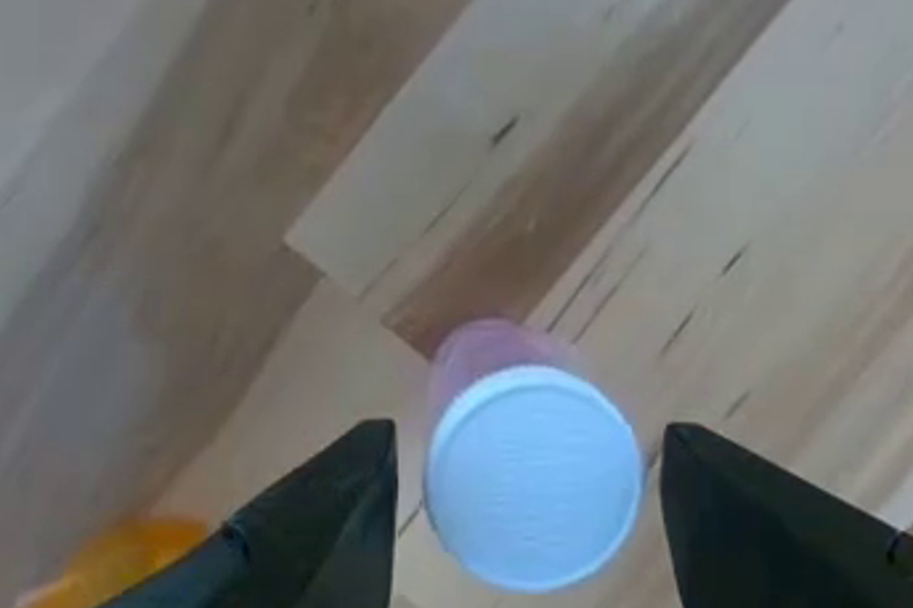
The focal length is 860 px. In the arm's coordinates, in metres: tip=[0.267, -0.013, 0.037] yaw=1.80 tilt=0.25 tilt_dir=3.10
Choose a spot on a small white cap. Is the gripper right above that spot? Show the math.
Small white cap: at (534, 468)
Where the gripper would land: (547, 464)
Gap right in the image ≈ -0.003 m
Gap up in the image ≈ 0.003 m
Image right, in the arm's axes = (cos(yaw), sin(yaw)) = (cos(1.80), sin(1.80)) = (-0.227, 0.974)
Image up, in the arm's axes = (-sin(yaw), cos(yaw)) = (-0.974, -0.227)
Move = gap right · image right + gap up · image up = -0.003 · (-0.227, 0.974) + 0.003 · (-0.974, -0.227) = (-0.002, -0.004) m
New position = tip + move = (0.267, -0.013) + (-0.002, -0.004) = (0.265, -0.017) m
Length of the move = √((-0.002)² + (-0.004)²) = 0.004 m
Lined up (within 0.02 m)? 0.004 < 0.02, so yes
